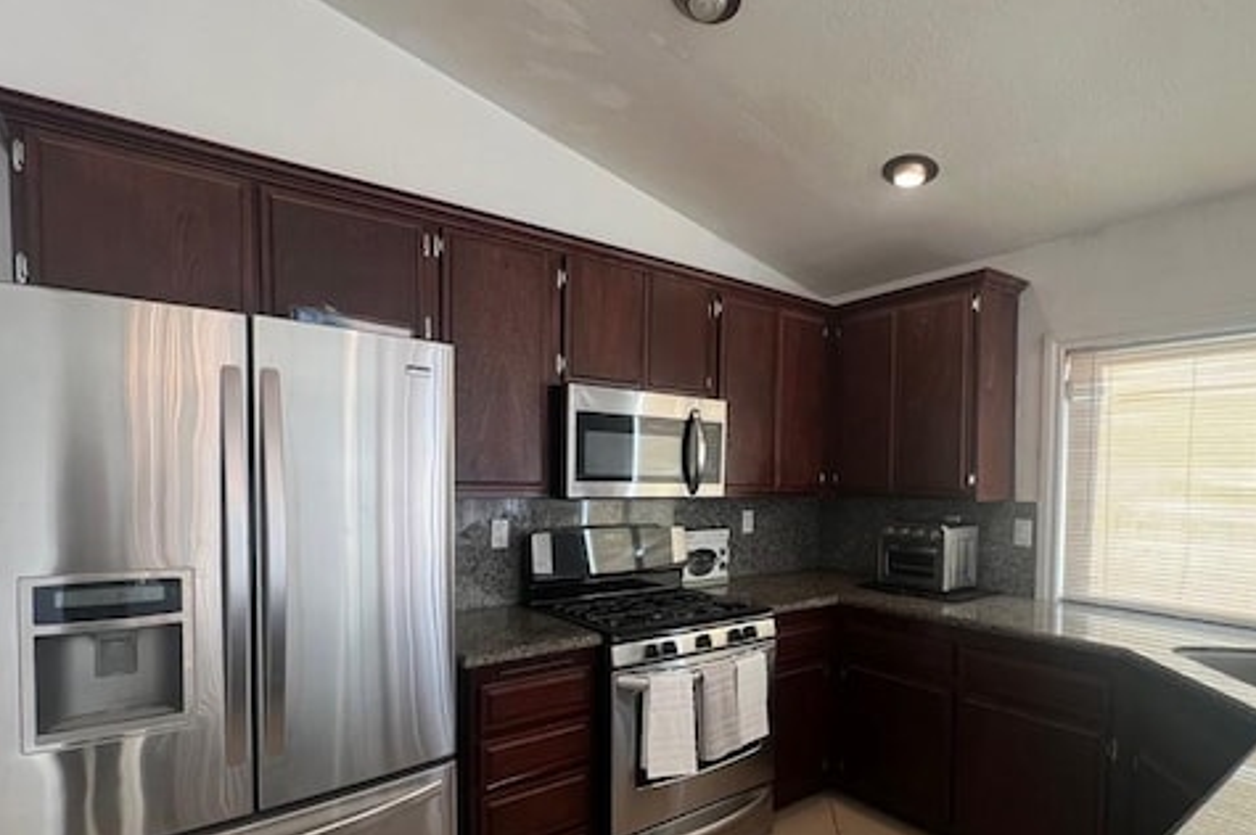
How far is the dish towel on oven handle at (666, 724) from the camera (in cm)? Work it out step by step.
Edge pixels: (665, 671), (670, 779)
True size ≈ 36.7 cm
Size in pixels = √((670 − 665)² + (779 − 671)²) = 108 px
Focal length ≈ 670 px
Distance = focal length × true size ÷ size in pixels = 670 × 36.7 ÷ 108 = 227.7 cm
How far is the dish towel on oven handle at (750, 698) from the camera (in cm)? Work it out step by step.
Edge pixels: (750, 652), (753, 743)
True size ≈ 34.3 cm
Size in pixels = √((753 − 750)² + (743 − 652)²) = 91 px
Distance = focal length × true size ÷ size in pixels = 670 × 34.3 ÷ 91 = 252.5 cm
